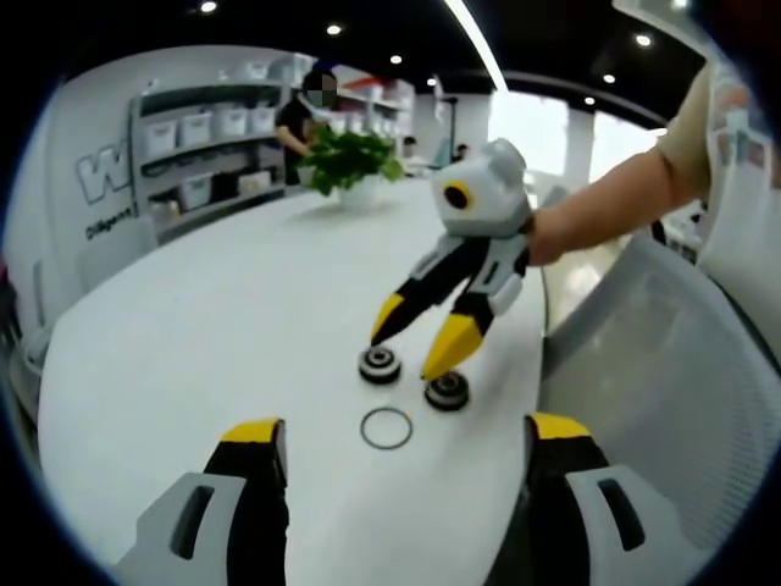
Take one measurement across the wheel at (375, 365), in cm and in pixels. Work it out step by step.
Actual size ≈ 4.1 cm
Edge pixels: (359, 365), (400, 365)
Size in pixels = 400 − 359 = 41 px
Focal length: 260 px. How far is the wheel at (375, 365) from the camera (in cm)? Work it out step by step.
Depth = focal length × actual size / size in pixels = 260 × 4.1 / 41 = 26.0 cm
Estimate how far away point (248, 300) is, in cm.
37.1
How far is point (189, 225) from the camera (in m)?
1.801
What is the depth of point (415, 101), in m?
4.026
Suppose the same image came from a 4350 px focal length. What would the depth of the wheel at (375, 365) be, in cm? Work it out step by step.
Depth = focal length × actual size / size in pixels = 4350 × 4.1 / 41 = 435.0 cm
